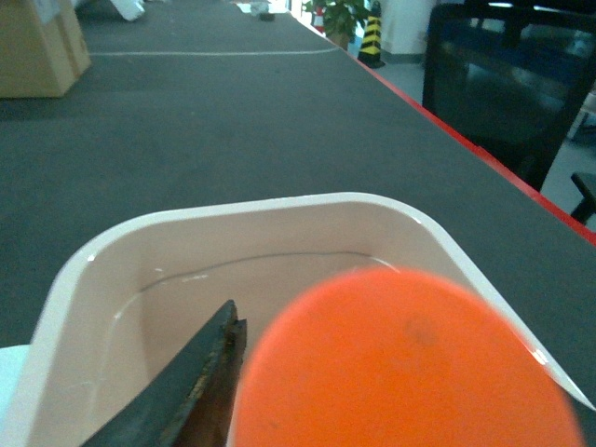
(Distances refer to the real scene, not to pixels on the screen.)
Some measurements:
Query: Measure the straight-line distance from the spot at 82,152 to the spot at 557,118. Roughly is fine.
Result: 126 cm.
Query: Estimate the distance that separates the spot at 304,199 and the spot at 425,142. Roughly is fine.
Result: 55 cm.
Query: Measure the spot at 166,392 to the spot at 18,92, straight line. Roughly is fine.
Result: 97 cm.
